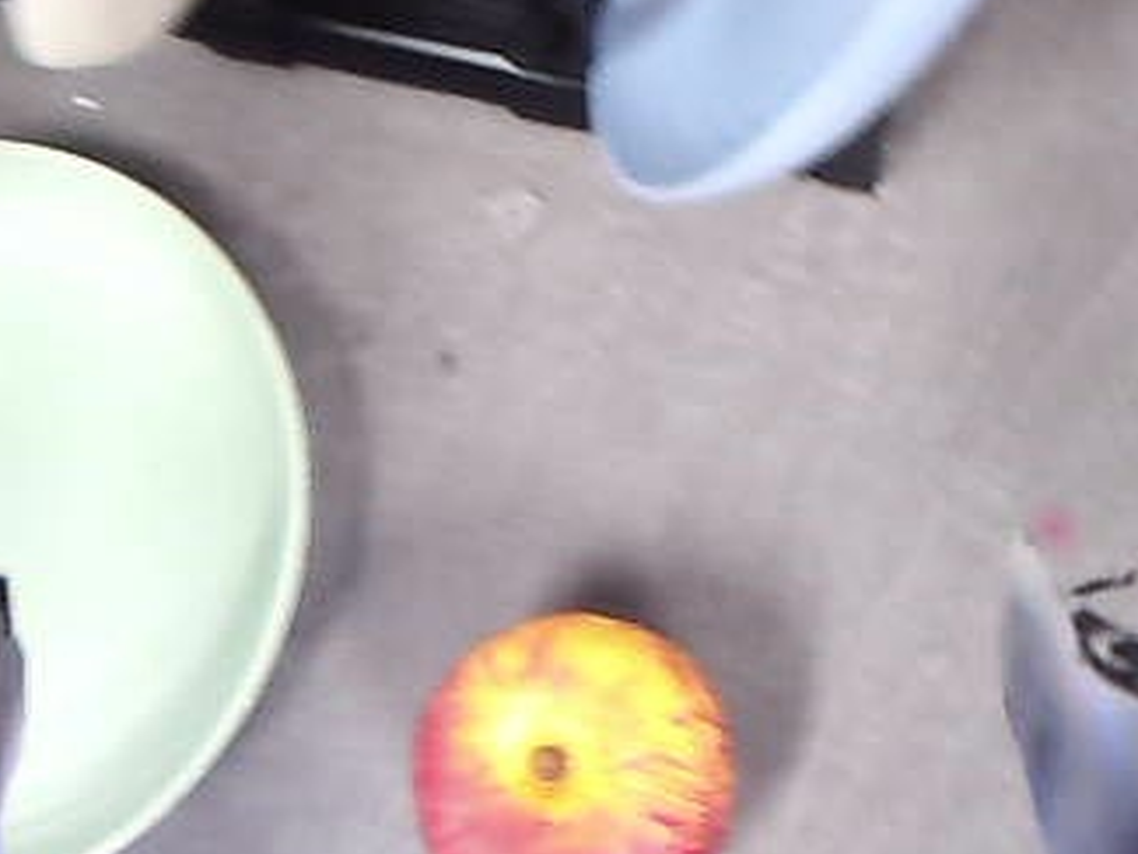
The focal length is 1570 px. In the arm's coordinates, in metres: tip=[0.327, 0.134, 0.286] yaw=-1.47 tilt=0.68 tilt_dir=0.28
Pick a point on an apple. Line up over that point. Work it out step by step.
Apple: at (576, 771)
Where the gripper would land: (654, 724)
Gap right in the picture ≈ -0.017 m
Gap up in the picture ≈ -0.009 m
Picture right, in the arm's axes = (cos(yaw), sin(yaw)) = (cos(-1.47), sin(-1.47)) = (0.101, -0.995)
Picture up, in the arm's axes = (-sin(yaw), cos(yaw)) = (0.995, 0.101)
Move = gap right × picture right + gap up × picture up = -0.017 × (0.101, -0.995) + (-0.009) × (0.995, 0.101) = (-0.011, 0.016) m
New position = tip + move = (0.327, 0.134) + (-0.011, 0.016) = (0.316, 0.150) m
Length of the move = √((-0.011)² + 0.016²) = 0.019 m
Lined up already (within 0.02 m)? 0.019 < 0.02, so yes
